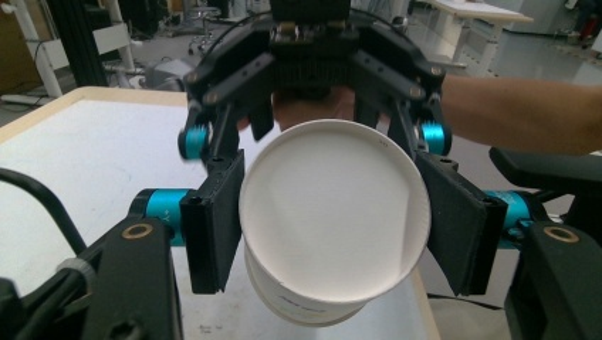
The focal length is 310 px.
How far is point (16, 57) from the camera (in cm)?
191.5
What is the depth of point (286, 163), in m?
0.078
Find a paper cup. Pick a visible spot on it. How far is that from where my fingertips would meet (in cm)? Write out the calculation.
Where the fingertips would meet: at (327, 190), depth ~ 11.4 cm
Paper cup: at (335, 208), depth ~ 7.6 cm
Forward = object depth - fingertip depth = 7.6 - 11.4 = -3.8 cm
Right of the fingertips ~ -0.1 cm
Down from the fingertips ~ 0.2 cm
Total distance = sqrt(forward**2 + right**2 + down**2) = sqrt((-3.8)**2 + (-0.1)**2 + 0.2**2) = 3.8 cm
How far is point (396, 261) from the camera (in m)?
0.074
